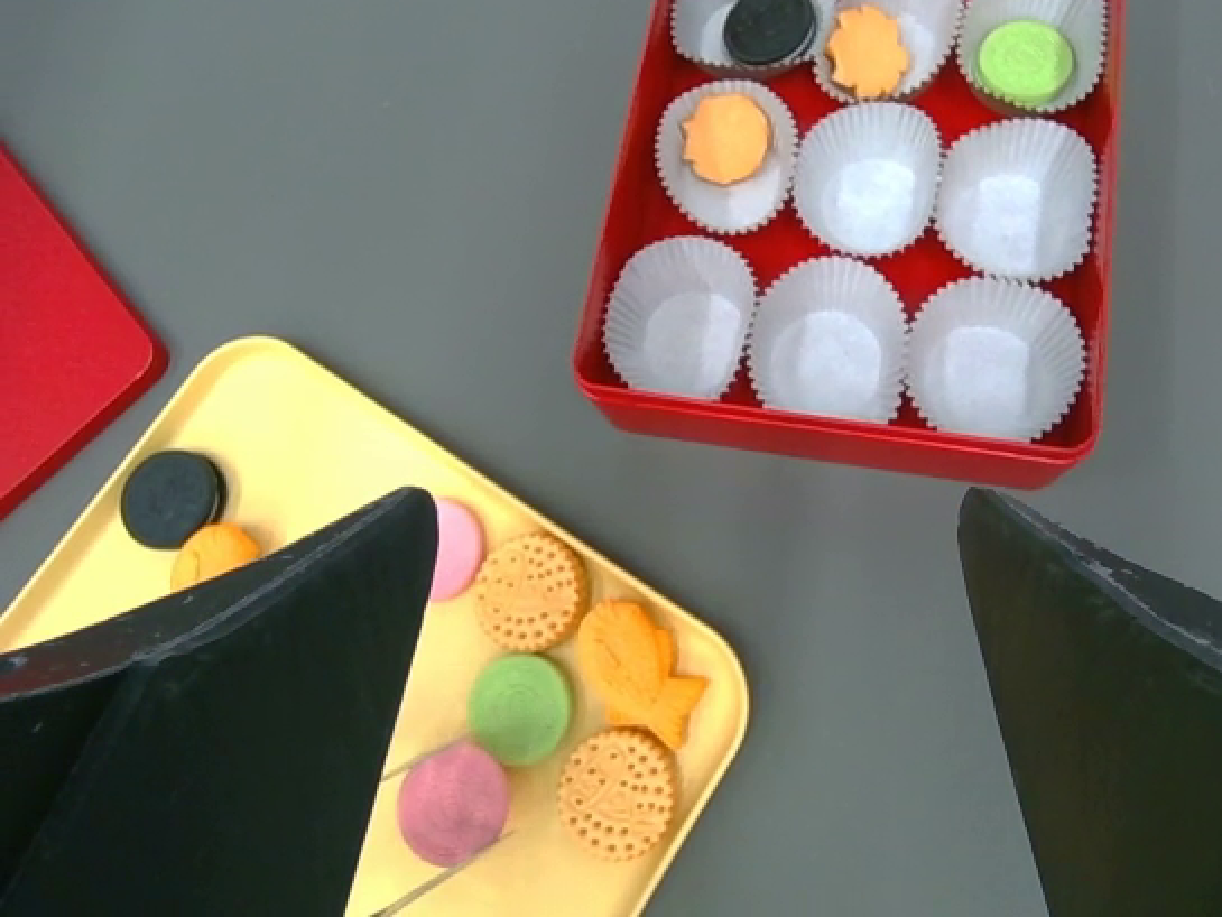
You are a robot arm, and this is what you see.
Against the small ridged orange cookie seen at (530,581), is the yellow tray seen at (301,445) positioned right or left in this shot?
Answer:
left
To put the small ridged orange cookie seen at (530,581) where the black cookie seen at (171,496) is, should it go right or left in the photo?
Answer:
left
width of the small ridged orange cookie seen at (530,581) more than 3 cm? Yes or no?
Answer:
yes
Hey, can you tell me if the black cookie seen at (171,496) is narrower than 3 cm? Yes or no?
Answer:
no
